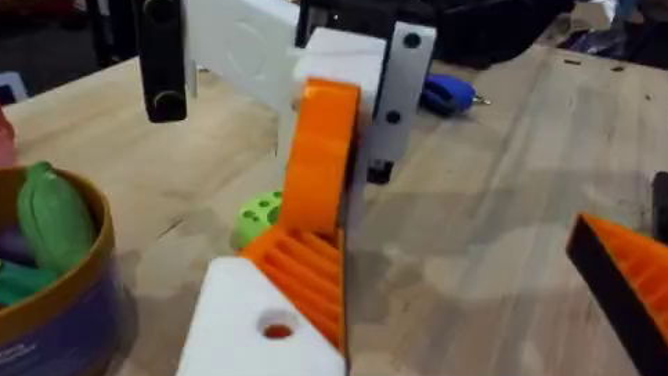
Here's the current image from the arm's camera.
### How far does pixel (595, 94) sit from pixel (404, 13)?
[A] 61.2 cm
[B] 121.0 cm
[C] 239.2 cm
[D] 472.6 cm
A

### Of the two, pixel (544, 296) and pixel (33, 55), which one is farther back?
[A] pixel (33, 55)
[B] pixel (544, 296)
A

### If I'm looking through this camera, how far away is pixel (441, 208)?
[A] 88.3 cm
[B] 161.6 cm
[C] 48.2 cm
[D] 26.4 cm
C

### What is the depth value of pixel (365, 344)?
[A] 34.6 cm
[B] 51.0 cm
A

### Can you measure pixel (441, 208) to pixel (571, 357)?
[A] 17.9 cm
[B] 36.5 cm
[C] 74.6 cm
A

